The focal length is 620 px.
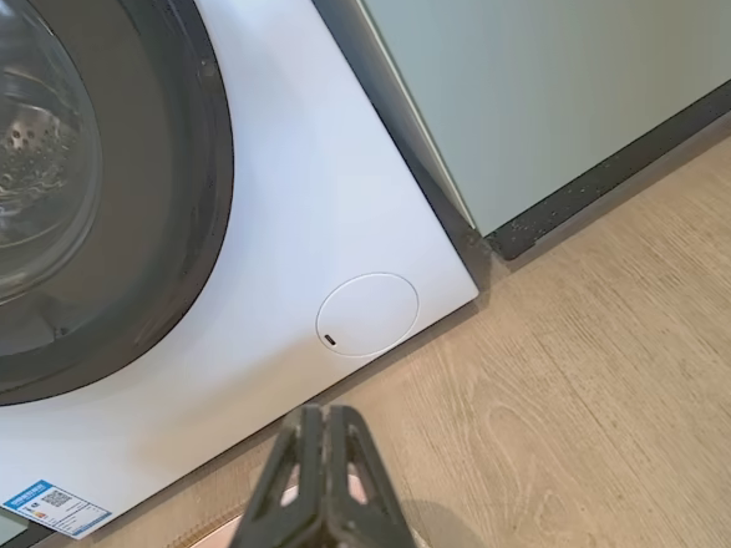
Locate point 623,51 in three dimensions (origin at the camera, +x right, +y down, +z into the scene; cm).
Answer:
(23.0, -19.9, 58.5)

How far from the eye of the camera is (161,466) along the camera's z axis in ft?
2.329

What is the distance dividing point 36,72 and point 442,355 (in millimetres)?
478

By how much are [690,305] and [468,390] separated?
222 mm

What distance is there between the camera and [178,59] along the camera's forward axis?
1.394ft

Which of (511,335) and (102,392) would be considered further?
(511,335)

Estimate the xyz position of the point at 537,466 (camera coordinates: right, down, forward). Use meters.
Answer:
(0.155, 0.175, 0.559)

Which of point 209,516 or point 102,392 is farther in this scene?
point 209,516

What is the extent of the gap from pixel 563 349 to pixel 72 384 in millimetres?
480

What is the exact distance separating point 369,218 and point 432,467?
25.4 cm

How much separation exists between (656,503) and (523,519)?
107 mm

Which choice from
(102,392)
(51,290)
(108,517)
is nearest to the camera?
(51,290)

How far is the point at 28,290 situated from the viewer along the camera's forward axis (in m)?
0.526

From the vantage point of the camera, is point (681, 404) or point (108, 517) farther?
point (108, 517)

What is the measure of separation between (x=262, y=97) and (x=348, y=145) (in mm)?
86

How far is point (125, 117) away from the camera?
0.451 meters

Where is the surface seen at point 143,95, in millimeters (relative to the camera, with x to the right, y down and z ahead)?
(-160, -128, 441)

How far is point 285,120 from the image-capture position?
512 mm

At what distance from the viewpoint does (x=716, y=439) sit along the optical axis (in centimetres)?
50.2

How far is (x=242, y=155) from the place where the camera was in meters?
0.516

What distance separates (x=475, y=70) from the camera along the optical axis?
0.553 meters

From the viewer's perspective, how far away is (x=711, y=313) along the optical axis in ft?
1.887

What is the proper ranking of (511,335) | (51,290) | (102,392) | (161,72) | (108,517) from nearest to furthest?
1. (161,72)
2. (51,290)
3. (102,392)
4. (511,335)
5. (108,517)
